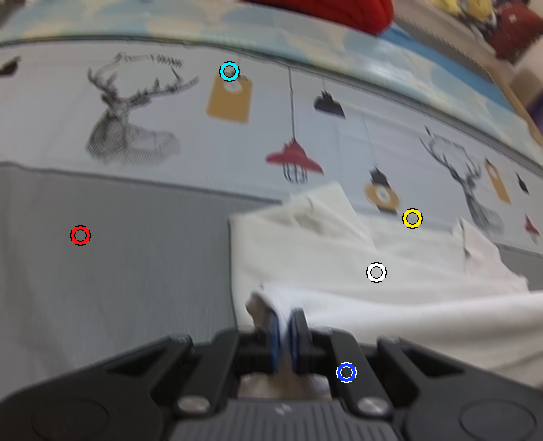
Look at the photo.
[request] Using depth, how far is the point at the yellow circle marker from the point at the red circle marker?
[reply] around 16.6 in
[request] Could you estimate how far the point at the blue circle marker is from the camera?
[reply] around 2.9 in
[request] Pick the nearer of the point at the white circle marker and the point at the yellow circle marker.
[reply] the point at the white circle marker
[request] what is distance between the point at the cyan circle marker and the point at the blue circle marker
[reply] around 19.6 in
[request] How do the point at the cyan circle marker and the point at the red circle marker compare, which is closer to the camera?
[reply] the point at the red circle marker
